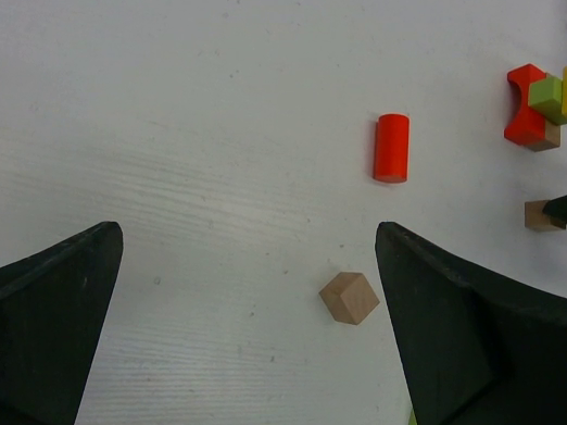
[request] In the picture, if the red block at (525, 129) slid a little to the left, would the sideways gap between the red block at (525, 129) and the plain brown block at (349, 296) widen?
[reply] no
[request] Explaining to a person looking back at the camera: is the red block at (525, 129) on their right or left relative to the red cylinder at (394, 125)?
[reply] left
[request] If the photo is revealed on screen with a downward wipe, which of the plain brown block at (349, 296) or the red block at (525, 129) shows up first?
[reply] the red block
